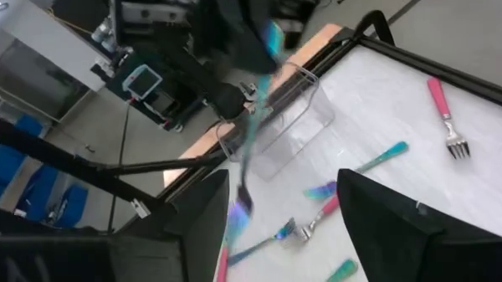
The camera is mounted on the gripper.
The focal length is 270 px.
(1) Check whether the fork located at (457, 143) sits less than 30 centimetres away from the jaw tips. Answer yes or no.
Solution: No
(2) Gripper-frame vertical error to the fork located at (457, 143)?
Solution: Down: 10.7 centimetres
